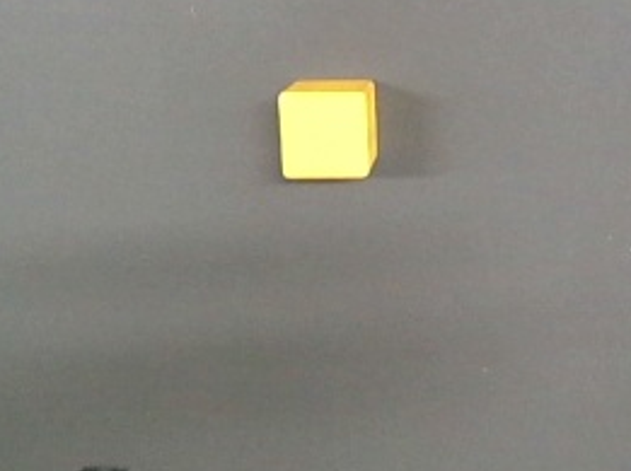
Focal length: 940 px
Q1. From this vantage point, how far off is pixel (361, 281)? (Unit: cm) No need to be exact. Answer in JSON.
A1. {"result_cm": 61}

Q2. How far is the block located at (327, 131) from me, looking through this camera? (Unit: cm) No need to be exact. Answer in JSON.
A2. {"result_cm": 52}

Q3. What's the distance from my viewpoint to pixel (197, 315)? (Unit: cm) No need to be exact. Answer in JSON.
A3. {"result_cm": 63}

